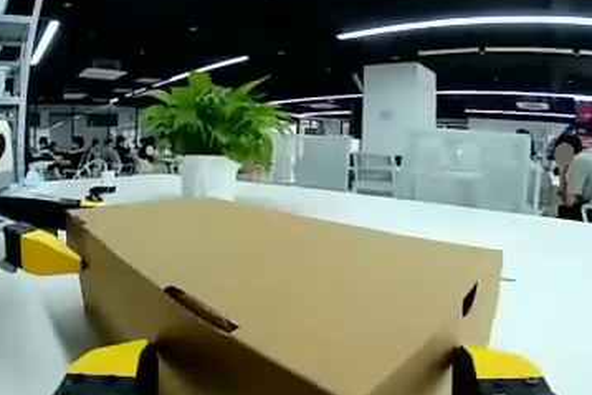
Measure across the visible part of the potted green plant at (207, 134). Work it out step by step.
Real size ≈ 24.9 cm
Edges: (176, 153), (265, 102)
Size in pixels = √((265 − 176)² + (153 − 102)²) = 103 px
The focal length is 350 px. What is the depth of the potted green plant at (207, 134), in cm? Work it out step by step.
Depth = focal length × real size / size in pixels = 350 × 24.9 / 103 = 84.6 cm
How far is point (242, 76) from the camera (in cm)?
541.0
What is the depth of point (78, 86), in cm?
510.0
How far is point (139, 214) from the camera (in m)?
0.244
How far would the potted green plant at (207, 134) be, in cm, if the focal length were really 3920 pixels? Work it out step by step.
Depth = focal length × real size / size in pixels = 3920 × 24.9 / 103 = 947.7 cm
